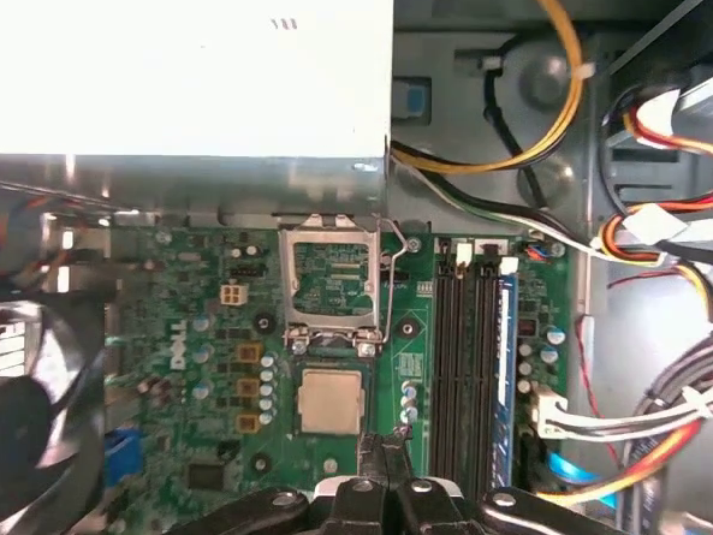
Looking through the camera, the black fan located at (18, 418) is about 6.2 inches away.
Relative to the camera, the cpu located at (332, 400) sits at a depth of 9.5 inches.
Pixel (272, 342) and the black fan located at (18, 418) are 4.6 inches apart.
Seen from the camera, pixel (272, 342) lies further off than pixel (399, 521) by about 5.8 inches.
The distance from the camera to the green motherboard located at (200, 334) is 9.9 inches.
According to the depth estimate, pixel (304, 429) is 9.6 inches from the camera.
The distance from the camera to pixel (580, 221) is 9.8 inches.
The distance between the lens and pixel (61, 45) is 4.3 inches.
